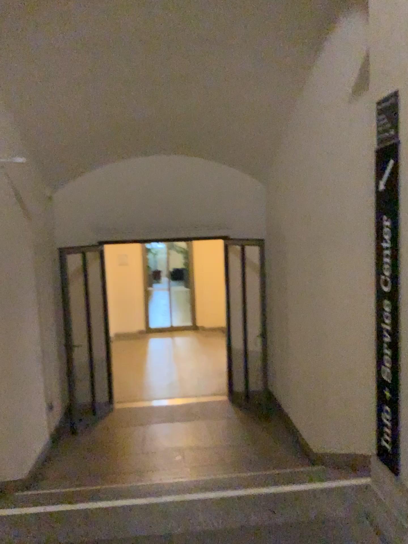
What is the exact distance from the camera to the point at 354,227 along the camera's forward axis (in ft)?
10.7

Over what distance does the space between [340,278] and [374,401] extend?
37.9 inches

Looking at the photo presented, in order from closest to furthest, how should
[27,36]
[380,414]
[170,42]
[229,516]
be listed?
[380,414]
[229,516]
[27,36]
[170,42]

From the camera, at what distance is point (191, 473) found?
438 cm

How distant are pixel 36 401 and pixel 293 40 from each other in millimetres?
4122

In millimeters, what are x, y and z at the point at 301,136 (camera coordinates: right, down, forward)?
(919, -1275, 4344)

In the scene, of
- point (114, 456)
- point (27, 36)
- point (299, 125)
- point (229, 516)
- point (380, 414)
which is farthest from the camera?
point (114, 456)

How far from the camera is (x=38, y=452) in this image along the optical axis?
4.53 metres

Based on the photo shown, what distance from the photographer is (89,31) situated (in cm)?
390

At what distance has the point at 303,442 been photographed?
4699 mm

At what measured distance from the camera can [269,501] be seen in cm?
257

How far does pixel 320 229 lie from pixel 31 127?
2976 mm

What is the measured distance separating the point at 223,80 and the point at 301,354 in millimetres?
2877

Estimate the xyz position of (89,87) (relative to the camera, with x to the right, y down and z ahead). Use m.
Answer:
(-1.12, -1.78, 4.45)

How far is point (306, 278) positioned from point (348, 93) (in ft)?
6.02

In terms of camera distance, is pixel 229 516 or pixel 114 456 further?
pixel 114 456

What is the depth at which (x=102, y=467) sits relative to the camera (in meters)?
4.52

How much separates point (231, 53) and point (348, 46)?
1.27 meters

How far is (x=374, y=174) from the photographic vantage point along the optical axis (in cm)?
215

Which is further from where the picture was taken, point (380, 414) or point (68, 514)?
point (68, 514)

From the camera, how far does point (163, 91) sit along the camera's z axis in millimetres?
4684

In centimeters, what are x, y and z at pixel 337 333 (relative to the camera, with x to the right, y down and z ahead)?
(107, 51, 368)

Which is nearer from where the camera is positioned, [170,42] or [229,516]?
[229,516]
